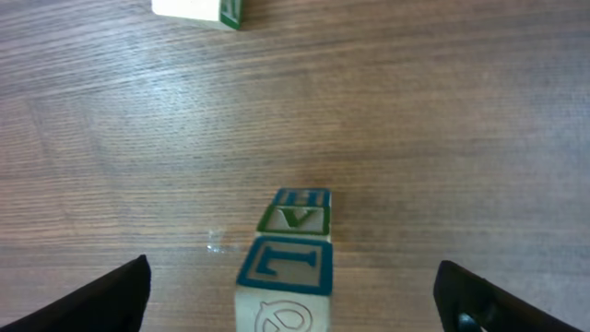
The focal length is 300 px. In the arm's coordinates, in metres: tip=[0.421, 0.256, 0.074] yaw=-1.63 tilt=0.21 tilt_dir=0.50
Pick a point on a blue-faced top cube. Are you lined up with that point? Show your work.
Blue-faced top cube: pixel (291, 196)
Spot straight below the gripper: (291, 274)
Gap right in the picture ~ -0.007 m
Gap up in the picture ~ 0.003 m
Picture right, in the arm's axes = (cos(yaw), sin(yaw)) = (cos(-1.63), sin(-1.63)) = (-0.059, -0.998)
Picture up, in the arm's axes = (-sin(yaw), cos(yaw)) = (0.998, -0.059)
Move = gap right * picture right + gap up * picture up = -0.007 * (-0.059, -0.998) + 0.003 * (0.998, -0.059) = (0.003, 0.007) m
New position = tip + move = (0.421, 0.256) + (0.003, 0.007) = (0.424, 0.263) m
Distance to move = sqrt(0.003**2 + 0.007**2) = 0.008 m
Lined up (within 0.02 m)? 0.008 < 0.02, so yes
